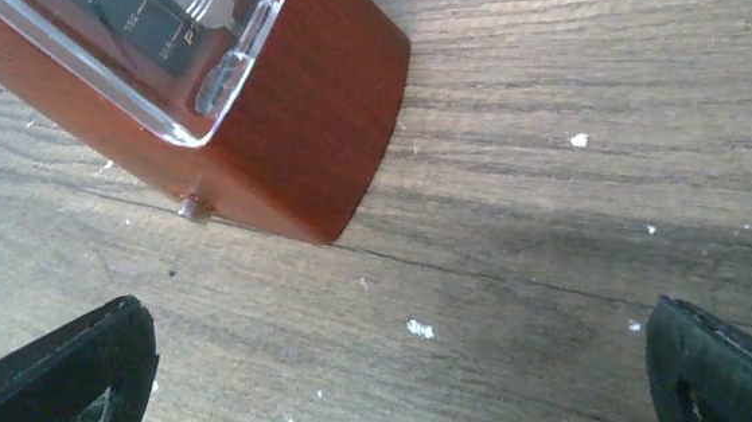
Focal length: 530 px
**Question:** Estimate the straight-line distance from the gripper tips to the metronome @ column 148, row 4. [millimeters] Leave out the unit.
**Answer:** 112

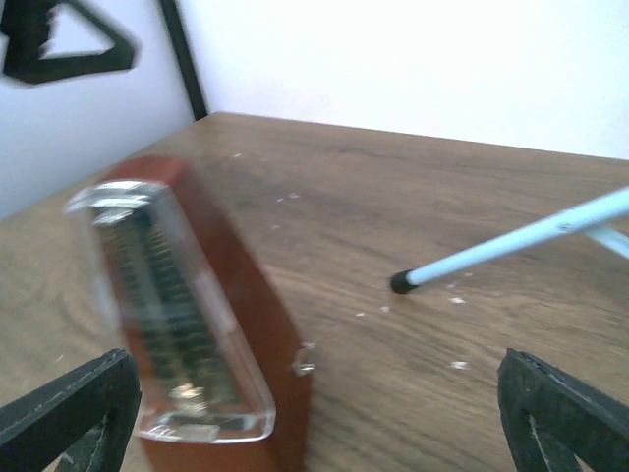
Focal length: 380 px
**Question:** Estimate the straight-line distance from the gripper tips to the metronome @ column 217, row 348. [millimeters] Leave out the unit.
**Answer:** 98

